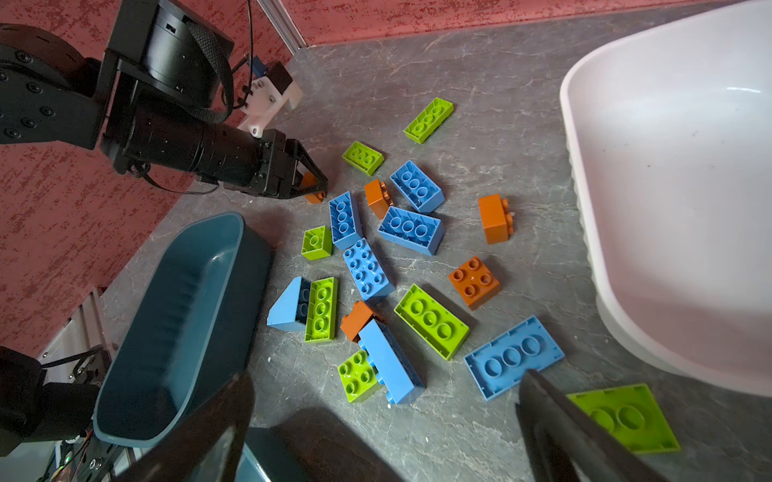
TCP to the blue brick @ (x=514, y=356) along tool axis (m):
0.082
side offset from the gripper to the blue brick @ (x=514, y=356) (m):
right 0.103
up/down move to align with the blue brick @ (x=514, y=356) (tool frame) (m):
down 0.083
